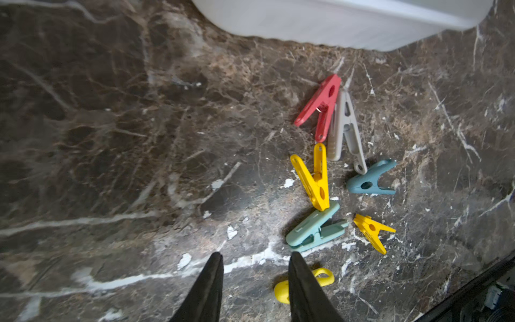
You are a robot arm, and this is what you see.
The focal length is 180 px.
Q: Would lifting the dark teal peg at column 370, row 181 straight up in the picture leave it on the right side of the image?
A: yes
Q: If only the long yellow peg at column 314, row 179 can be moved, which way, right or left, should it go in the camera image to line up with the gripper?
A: left
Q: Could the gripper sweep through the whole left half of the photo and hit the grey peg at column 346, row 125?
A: no
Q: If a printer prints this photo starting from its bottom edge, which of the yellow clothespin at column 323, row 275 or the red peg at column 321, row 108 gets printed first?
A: the yellow clothespin
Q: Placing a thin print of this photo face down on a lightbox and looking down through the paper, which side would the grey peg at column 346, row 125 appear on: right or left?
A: left
